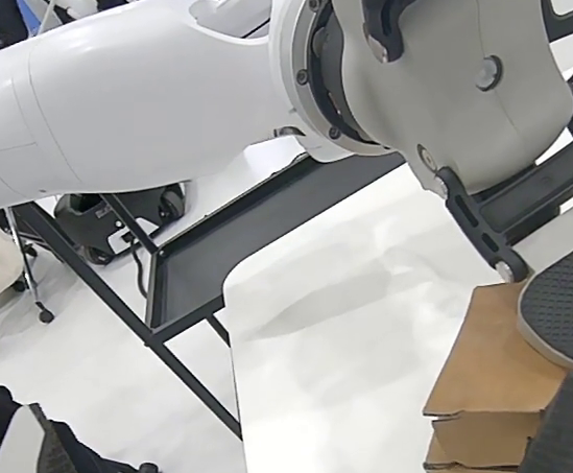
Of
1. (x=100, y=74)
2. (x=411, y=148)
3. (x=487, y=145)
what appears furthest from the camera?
(x=100, y=74)

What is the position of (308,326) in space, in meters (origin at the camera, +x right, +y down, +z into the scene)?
(0.013, 0.065, 0.344)

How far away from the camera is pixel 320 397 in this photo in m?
0.289

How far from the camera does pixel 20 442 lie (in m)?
0.101

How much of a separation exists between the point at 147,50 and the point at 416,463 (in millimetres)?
232

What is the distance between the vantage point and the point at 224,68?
24.9 centimetres

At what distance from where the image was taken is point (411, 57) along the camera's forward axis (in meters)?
0.140

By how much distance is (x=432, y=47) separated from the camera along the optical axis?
139 millimetres

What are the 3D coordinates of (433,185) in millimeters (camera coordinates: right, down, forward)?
(49, -16, 173)

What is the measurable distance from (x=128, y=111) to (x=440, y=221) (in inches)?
8.67

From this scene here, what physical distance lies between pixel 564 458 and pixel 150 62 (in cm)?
23.7

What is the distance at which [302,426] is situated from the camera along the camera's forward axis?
0.915 feet

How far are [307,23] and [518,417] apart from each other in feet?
0.547

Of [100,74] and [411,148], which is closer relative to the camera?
[411,148]

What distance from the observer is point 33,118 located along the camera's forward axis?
0.273m

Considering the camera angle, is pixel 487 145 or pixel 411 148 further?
pixel 411 148

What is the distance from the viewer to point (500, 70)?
5.66 inches

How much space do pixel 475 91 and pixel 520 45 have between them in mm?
16

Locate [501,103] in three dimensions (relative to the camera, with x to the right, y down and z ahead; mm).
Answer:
(60, -36, 146)

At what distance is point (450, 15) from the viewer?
13.5 centimetres

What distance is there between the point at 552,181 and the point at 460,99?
3.8 centimetres

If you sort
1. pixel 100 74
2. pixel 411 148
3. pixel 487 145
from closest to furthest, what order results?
pixel 487 145 → pixel 411 148 → pixel 100 74
